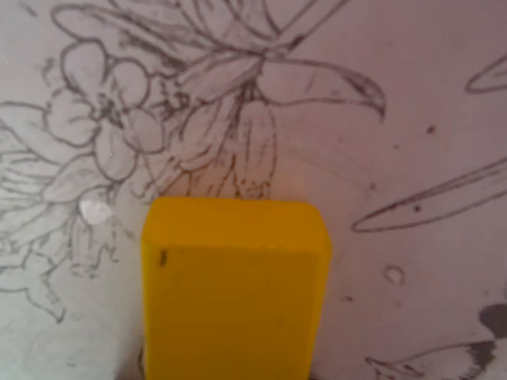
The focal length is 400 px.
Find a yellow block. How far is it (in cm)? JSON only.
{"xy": [234, 259], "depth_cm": 6.5}
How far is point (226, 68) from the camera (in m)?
0.068
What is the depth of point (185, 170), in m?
0.074
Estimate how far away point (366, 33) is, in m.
0.065
